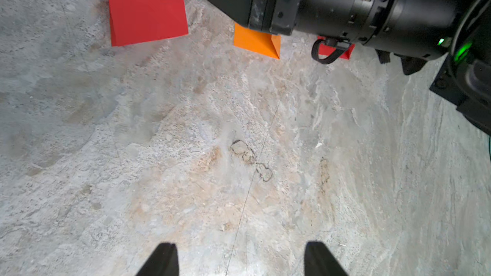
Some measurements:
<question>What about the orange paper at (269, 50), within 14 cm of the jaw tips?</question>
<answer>No.</answer>
